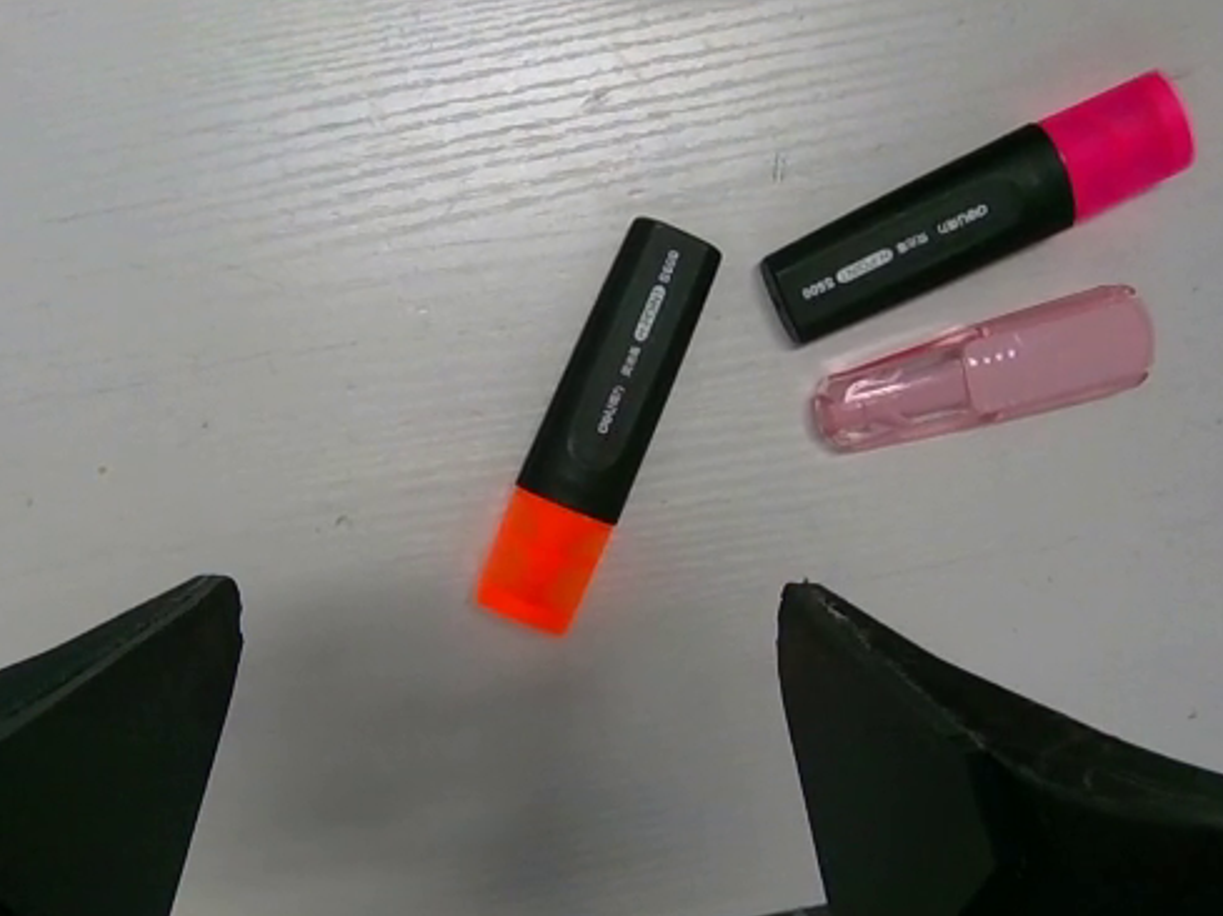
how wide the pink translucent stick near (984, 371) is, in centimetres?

Looks like 2.5 centimetres.

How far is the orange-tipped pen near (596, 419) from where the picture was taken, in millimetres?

Around 240 millimetres.

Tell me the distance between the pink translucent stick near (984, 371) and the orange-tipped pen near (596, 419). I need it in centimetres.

Somewhere around 9.8 centimetres.

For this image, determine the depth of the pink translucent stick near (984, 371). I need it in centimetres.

About 24.5 centimetres from the camera.

